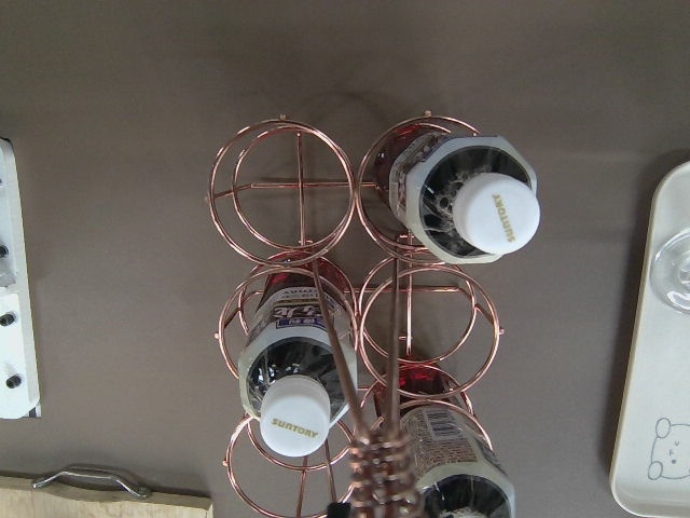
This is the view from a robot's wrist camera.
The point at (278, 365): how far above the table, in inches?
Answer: 7.5 inches
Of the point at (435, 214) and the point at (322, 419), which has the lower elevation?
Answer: the point at (435, 214)
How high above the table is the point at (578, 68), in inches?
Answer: 0.0 inches
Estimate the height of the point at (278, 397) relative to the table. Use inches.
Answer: 8.5 inches
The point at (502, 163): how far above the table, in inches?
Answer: 6.9 inches
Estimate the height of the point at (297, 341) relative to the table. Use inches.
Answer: 7.1 inches
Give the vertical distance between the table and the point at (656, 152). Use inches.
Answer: 0.0 inches
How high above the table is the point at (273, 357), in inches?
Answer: 7.3 inches
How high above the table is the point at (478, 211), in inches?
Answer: 8.3 inches
